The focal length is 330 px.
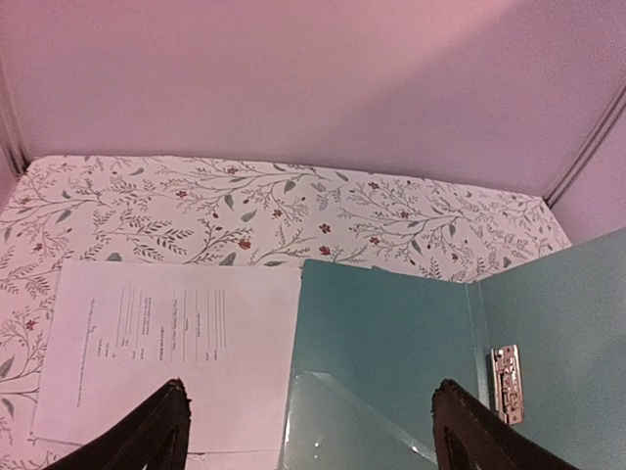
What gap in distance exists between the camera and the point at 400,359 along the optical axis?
0.36m

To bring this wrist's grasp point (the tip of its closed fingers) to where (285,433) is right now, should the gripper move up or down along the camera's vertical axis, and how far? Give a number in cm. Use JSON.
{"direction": "down", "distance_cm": 14.4}

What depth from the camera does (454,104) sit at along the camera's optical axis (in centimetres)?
50.4

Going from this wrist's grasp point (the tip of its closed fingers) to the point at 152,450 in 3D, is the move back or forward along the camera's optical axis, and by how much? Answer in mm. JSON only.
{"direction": "back", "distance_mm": 26}

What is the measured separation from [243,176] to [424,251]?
30.1 centimetres

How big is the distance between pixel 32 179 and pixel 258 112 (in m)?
0.39

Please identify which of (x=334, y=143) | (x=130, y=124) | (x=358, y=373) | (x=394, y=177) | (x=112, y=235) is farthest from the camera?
(x=394, y=177)

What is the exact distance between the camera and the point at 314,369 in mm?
334

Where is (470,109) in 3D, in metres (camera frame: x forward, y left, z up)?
(0.515, -0.283, 0.211)

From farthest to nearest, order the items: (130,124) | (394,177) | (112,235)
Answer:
1. (394,177)
2. (130,124)
3. (112,235)

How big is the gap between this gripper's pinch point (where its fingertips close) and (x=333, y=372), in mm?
265

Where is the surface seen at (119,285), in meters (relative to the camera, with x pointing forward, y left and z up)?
(0.343, 0.222, -0.065)

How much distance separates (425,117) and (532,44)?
0.24 m

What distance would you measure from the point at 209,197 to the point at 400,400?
1.203ft

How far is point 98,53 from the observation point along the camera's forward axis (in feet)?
1.17

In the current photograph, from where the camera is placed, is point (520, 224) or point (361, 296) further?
point (520, 224)

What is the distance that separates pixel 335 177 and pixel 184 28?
333mm

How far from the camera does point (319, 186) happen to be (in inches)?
20.89

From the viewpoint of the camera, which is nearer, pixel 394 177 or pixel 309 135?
pixel 309 135

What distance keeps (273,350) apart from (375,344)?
11.9cm

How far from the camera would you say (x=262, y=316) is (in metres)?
0.36

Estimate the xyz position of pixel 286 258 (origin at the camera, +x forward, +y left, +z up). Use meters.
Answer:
(0.424, 0.031, -0.036)

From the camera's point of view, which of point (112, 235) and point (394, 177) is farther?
point (394, 177)

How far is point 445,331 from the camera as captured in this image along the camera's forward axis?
1.307ft

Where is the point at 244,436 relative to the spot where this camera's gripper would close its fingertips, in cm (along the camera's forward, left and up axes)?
(17.9, 6.3, -14.3)

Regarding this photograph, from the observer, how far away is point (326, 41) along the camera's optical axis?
0.41 metres

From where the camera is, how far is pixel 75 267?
13.39 inches
